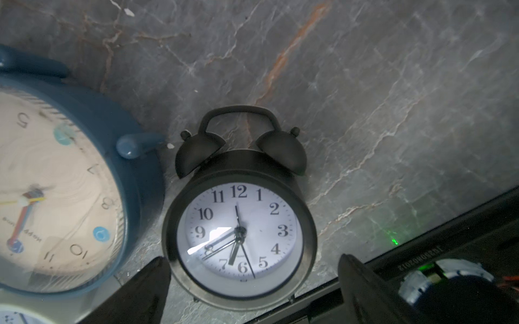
<question>What direction, left or right, puts the gripper in line with the blue-rimmed round clock seen at (x=56, y=190)?</question>
<answer>left</answer>
<question>Measure how far the small black twin-bell alarm clock seen at (x=238, y=229) is from the gripper's fingertips. Give it in cm. Round it. Number only.</question>
<answer>2</answer>
<question>Would moving the gripper 5.3cm in its pointing direction leave it still before the blue-rimmed round clock seen at (x=56, y=190)? Yes or no?</question>
<answer>no</answer>
<question>on the wrist cam picture how far up or down is the blue-rimmed round clock seen at (x=56, y=190) from where the fingers aim
Give it in cm. Round it. Number only. Positive means up.</question>
<answer>+3</answer>
